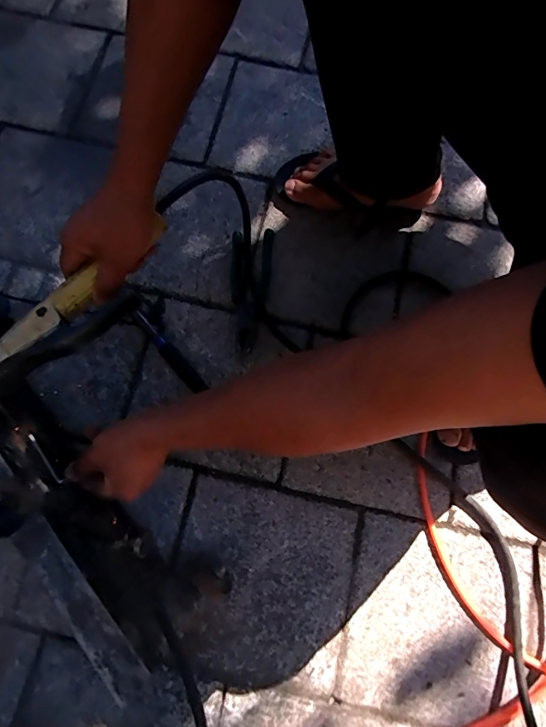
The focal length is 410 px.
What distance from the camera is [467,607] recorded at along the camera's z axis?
56.2 centimetres

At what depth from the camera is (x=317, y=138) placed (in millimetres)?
736

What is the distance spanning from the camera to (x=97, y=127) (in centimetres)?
73.3

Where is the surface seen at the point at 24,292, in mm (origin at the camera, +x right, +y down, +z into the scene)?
(-402, -115, 661)

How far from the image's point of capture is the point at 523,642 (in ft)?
1.798

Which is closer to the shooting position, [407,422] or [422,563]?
[407,422]

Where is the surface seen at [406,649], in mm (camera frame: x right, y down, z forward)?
(179, 383, 547)

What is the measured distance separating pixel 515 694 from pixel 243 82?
104.7 cm

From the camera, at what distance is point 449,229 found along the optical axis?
70.1 centimetres

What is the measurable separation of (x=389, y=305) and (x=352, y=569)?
0.406 meters

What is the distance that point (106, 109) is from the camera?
2.423 ft

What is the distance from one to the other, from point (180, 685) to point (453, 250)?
767mm

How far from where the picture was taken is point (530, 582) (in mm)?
568

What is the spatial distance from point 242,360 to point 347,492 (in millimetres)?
253

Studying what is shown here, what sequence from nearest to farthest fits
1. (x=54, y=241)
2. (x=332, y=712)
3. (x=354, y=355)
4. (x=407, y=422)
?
(x=407, y=422) → (x=354, y=355) → (x=332, y=712) → (x=54, y=241)

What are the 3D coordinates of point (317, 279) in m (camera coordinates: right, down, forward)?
(0.074, -0.139, 0.676)

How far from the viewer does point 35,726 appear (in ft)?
1.703

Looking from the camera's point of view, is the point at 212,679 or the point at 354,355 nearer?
the point at 354,355

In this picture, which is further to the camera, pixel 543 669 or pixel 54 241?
pixel 54 241

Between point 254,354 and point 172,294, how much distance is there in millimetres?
172

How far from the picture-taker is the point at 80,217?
16.63 inches

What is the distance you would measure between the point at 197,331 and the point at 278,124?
417 mm

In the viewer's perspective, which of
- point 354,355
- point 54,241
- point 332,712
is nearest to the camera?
point 354,355
